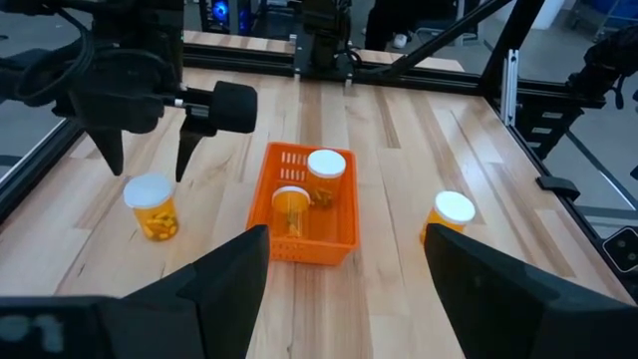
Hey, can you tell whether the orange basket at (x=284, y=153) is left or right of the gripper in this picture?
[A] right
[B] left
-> B
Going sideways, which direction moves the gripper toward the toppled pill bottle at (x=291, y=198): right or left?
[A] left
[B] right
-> A
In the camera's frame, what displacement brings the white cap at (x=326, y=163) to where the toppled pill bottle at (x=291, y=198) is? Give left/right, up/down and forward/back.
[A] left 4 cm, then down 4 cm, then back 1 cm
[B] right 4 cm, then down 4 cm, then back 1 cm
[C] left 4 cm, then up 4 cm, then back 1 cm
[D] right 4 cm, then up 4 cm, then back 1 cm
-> A
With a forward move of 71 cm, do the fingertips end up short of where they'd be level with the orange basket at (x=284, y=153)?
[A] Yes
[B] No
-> B
